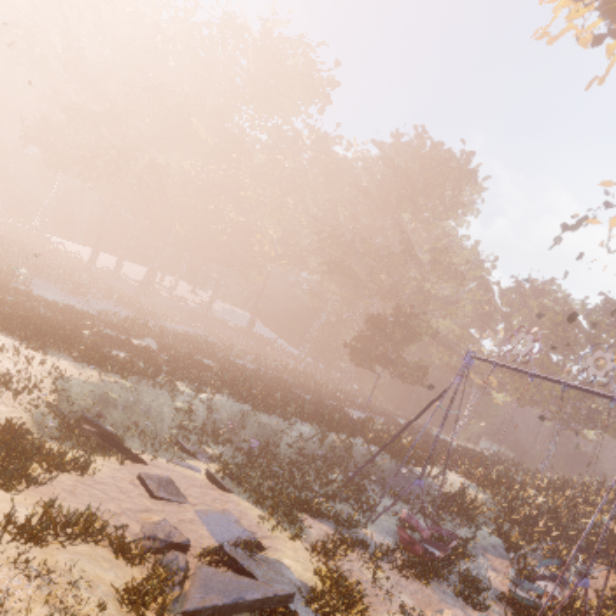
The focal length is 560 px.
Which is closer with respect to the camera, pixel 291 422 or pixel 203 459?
pixel 203 459

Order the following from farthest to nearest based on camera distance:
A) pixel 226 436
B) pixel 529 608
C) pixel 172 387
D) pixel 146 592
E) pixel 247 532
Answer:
pixel 172 387 > pixel 226 436 > pixel 529 608 > pixel 247 532 > pixel 146 592

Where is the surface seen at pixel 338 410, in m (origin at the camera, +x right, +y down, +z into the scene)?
(1.95, 6.49, 34.13)

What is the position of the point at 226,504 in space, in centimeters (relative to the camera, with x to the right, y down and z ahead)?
(-203, 499, 1366)

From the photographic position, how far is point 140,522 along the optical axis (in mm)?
10907

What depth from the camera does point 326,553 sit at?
12.5 meters

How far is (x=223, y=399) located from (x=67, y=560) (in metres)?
15.4

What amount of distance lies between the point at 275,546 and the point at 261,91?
2458 inches

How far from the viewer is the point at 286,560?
1146cm

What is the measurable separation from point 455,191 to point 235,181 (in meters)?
25.3

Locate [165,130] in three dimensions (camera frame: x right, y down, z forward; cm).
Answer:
(-1410, -1730, 6036)

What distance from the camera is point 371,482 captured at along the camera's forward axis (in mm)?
23125

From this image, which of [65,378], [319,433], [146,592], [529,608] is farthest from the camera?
[319,433]

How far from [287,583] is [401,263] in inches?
1779

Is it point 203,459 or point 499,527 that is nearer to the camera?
point 203,459

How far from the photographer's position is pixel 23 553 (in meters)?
7.57

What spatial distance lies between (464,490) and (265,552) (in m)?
15.3

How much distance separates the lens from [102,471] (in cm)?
1291

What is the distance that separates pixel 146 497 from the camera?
12242mm

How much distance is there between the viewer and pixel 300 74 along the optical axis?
71.1m

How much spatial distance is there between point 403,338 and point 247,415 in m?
20.8

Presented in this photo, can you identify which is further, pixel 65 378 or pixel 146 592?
pixel 65 378

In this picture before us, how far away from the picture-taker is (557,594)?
14.5m
